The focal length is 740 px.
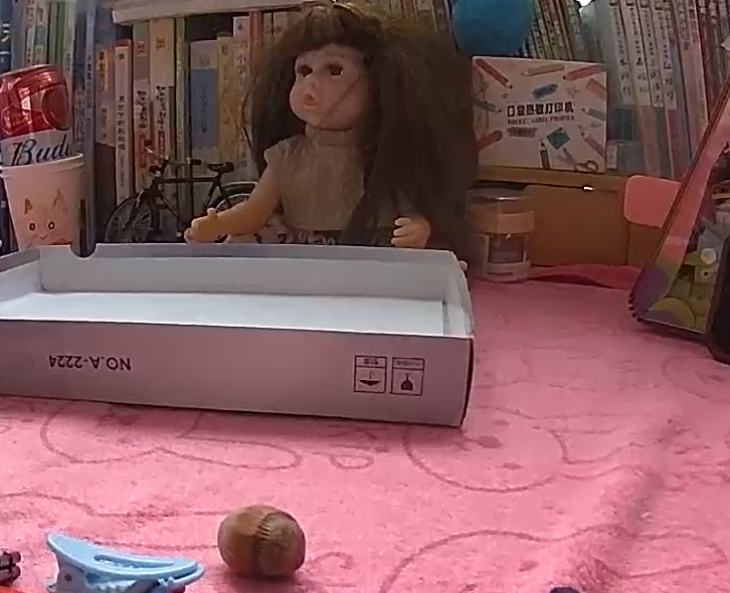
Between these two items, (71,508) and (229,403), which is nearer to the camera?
(71,508)

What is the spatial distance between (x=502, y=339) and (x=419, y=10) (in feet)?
1.30

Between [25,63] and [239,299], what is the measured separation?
0.38m

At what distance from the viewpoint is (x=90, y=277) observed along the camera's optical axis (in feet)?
1.71

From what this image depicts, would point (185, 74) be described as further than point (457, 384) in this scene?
Yes

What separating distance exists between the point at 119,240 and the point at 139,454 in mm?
471

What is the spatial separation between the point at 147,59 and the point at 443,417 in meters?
0.54

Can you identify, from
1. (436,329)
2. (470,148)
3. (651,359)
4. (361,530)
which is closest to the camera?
(361,530)

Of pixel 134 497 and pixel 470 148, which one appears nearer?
pixel 134 497

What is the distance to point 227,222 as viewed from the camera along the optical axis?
0.57m

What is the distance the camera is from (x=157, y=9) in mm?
670

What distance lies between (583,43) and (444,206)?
254 millimetres

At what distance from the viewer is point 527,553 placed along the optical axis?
0.644ft

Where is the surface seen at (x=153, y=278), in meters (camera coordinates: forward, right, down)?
(0.517, -0.149, -0.015)

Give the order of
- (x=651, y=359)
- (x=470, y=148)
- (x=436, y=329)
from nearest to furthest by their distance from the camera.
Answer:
(x=651, y=359) → (x=436, y=329) → (x=470, y=148)

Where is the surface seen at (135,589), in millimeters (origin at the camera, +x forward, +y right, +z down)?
(124, -42, 52)

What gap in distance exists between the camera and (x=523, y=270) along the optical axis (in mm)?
596

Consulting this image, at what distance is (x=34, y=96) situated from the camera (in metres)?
0.60

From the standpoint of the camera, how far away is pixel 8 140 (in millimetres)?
602

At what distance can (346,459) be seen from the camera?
0.833 feet

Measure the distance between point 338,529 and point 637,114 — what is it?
1.754ft

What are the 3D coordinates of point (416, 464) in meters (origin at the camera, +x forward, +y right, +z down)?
(0.251, 0.018, 0.057)

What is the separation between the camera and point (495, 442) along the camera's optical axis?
0.893 feet
